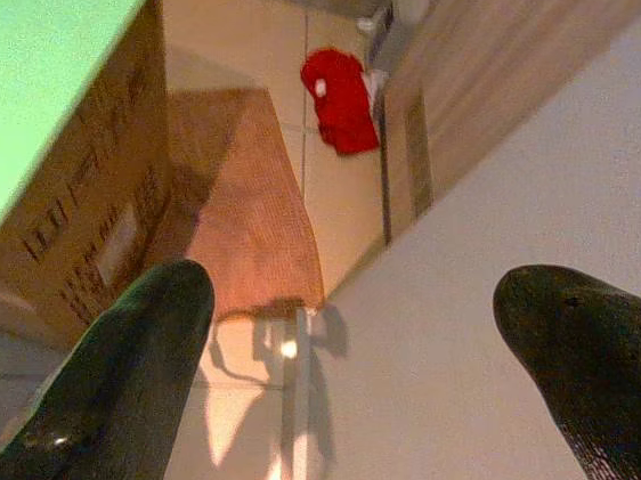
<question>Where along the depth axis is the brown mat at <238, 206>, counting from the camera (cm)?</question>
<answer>87 cm</answer>
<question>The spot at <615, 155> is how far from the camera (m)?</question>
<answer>0.24 m</answer>
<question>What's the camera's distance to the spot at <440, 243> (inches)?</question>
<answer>15 in</answer>
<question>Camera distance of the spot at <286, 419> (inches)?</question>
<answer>29 in</answer>
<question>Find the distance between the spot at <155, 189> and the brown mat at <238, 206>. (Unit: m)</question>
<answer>0.19 m</answer>
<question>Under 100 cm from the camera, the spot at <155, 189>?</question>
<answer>Yes</answer>
